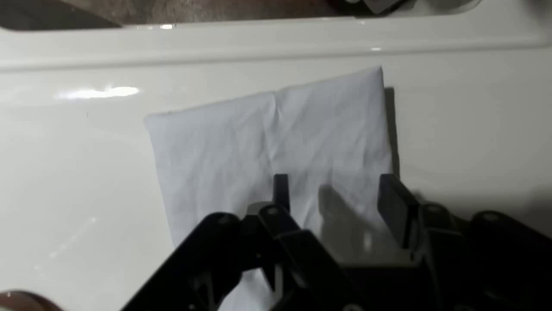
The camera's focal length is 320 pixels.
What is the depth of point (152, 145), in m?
0.229
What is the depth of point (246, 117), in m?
0.221
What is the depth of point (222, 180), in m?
0.226
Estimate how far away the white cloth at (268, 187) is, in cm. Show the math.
True size ≈ 16.7 cm
Opposite edges: (165, 209), (390, 161)
Size in pixels = √((390 - 165)² + (209 - 161)²) = 230 px
Depth = focal length · true size / size in pixels = 320 · 16.7 / 230 = 23.2 cm
